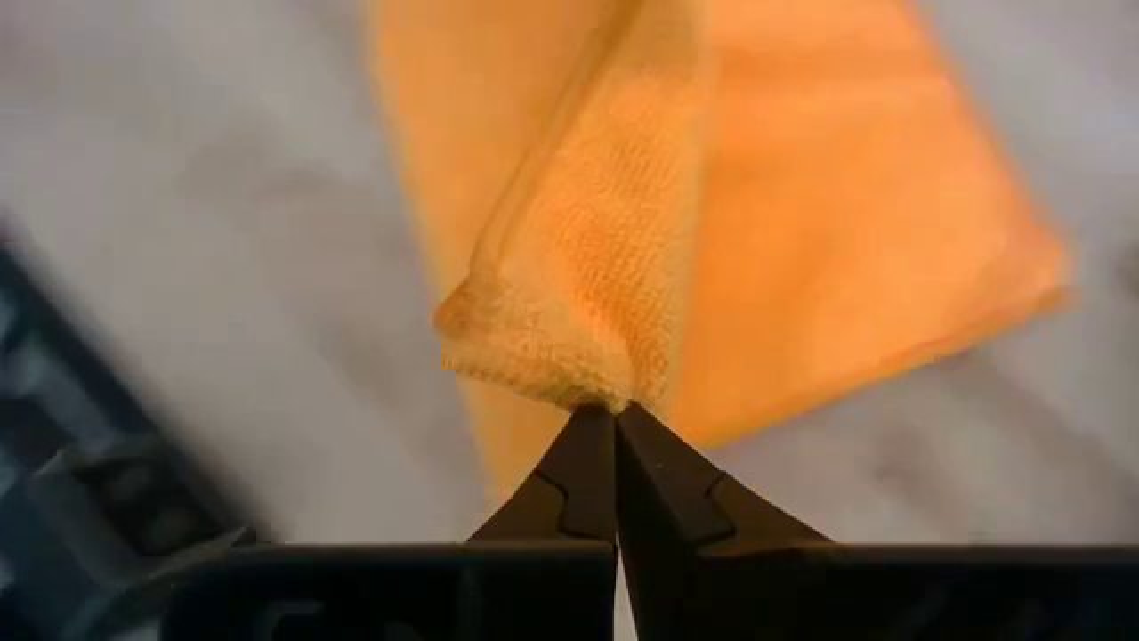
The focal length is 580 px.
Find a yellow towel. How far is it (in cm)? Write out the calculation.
Position in the image: (730, 228)
Endpoints: (427, 251), (971, 115)
Apparent size = sqrt((971 - 427)^2 + (251 - 115)^2) = 561 px
Actual size: about 17.9 cm
Distance = focal length * actual size / apparent size = 580 * 17.9 / 561 = 18.5 cm
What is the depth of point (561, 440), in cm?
8.7
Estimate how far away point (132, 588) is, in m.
0.14
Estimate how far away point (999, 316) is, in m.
0.17
